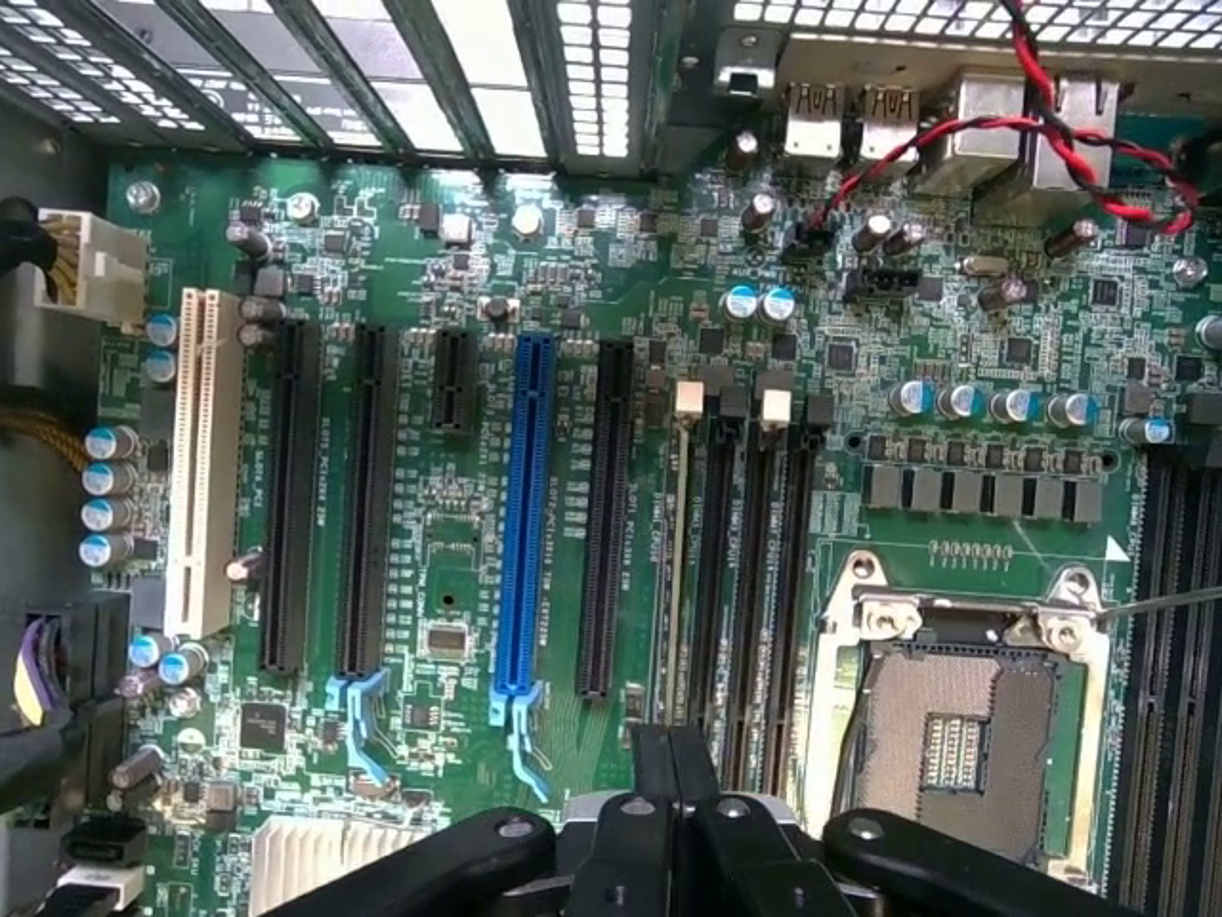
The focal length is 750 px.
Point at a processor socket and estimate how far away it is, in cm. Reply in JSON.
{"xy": [955, 717], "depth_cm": 19.8}
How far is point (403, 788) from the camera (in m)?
0.201
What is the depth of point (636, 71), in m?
0.139
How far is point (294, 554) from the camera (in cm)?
19.4
